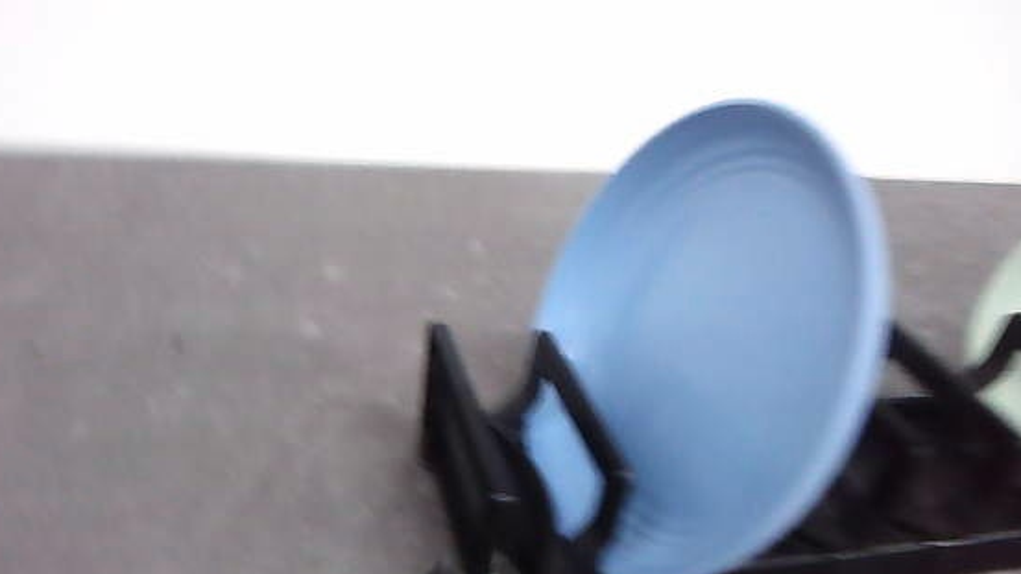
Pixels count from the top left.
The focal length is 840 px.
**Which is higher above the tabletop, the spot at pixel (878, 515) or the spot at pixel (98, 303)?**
The spot at pixel (878, 515)

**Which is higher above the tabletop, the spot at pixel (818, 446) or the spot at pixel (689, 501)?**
The spot at pixel (818, 446)

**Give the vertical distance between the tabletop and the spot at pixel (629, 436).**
4 cm

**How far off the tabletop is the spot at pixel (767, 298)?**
13 cm

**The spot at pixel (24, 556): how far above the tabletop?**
0 cm

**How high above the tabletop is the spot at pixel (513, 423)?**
3 cm

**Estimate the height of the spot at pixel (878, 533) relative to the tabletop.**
3 cm

